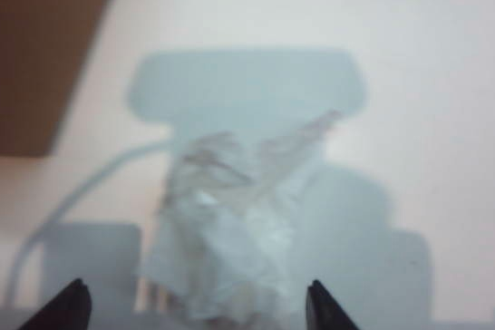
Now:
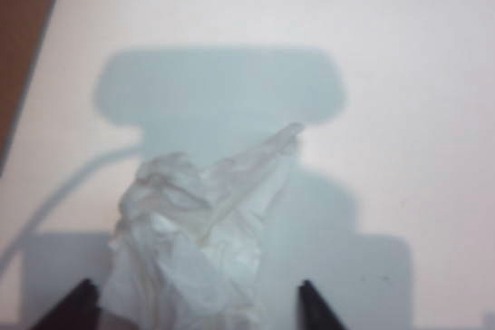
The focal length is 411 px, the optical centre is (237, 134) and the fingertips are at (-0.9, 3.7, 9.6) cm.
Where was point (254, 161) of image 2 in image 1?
[295, 143]
